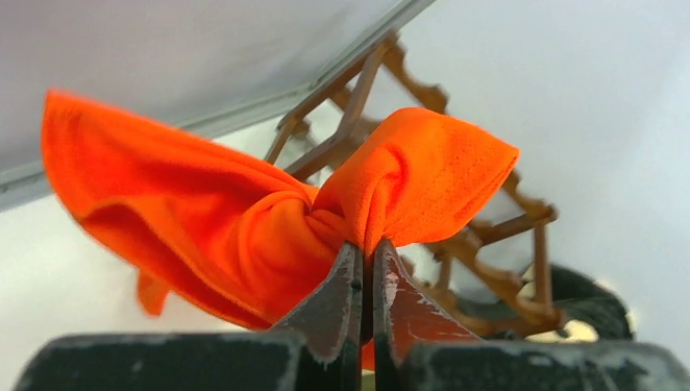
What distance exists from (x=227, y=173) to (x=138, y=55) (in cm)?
33.8

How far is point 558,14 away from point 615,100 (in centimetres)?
16.1

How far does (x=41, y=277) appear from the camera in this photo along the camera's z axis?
47.6cm

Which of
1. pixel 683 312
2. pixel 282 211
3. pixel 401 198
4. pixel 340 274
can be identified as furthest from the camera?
pixel 683 312

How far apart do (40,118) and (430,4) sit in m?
0.599

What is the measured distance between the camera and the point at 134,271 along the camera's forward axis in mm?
533

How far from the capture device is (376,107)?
90.7 centimetres

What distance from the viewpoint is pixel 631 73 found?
64.4 centimetres

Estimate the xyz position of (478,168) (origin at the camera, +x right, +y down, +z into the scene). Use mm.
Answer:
(47, -9, 153)

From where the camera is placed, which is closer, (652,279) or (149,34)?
(149,34)

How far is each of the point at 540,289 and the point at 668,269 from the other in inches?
9.72

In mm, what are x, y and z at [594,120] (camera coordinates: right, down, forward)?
(402, -121, 694)

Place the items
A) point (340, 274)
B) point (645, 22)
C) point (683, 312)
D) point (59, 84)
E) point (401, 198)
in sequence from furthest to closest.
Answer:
point (683, 312) → point (645, 22) → point (59, 84) → point (401, 198) → point (340, 274)

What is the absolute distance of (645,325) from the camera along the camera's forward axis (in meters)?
0.768

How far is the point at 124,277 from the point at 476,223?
57.4 centimetres

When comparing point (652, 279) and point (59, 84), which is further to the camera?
point (652, 279)

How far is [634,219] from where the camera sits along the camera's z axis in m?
0.716

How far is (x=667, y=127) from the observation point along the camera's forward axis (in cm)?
64.4

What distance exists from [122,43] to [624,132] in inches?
27.27

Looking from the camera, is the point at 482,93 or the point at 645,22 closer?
the point at 645,22

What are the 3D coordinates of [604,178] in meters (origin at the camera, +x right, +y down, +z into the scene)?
(0.432, -0.028, 0.719)

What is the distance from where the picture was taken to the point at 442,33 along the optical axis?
2.537 feet

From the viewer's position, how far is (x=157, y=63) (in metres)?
0.486
